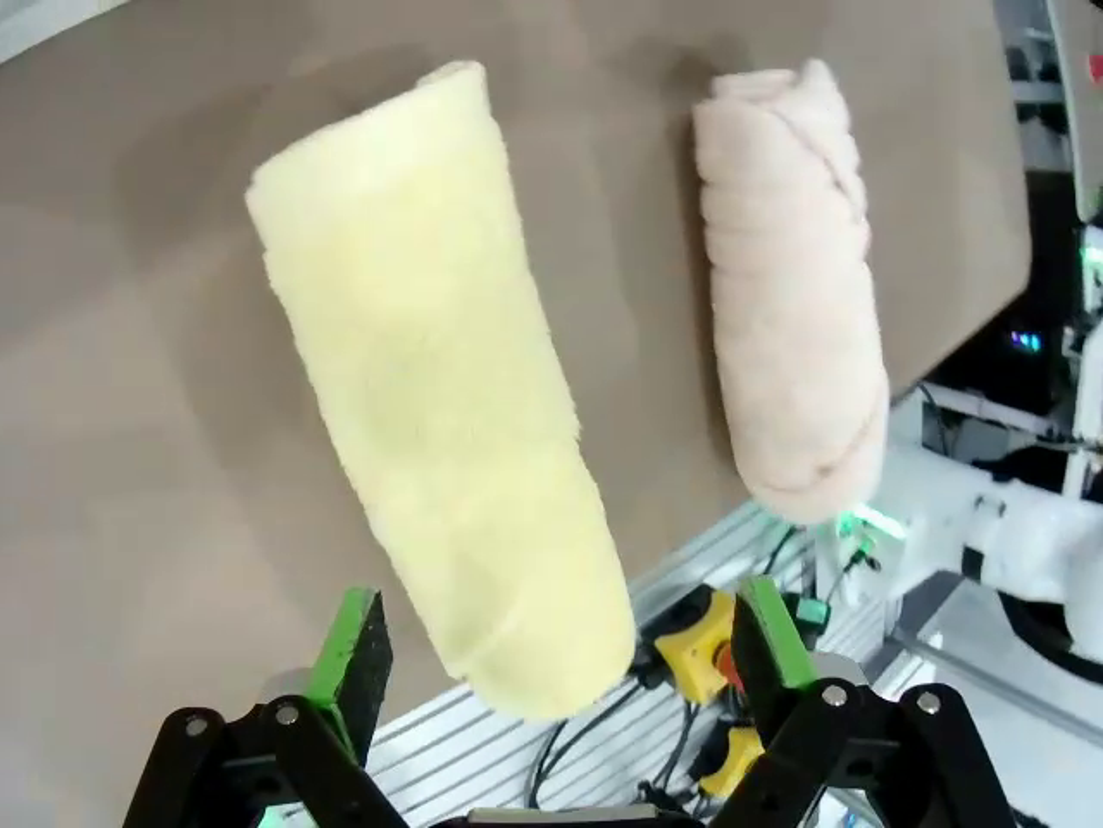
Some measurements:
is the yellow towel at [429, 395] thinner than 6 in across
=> yes
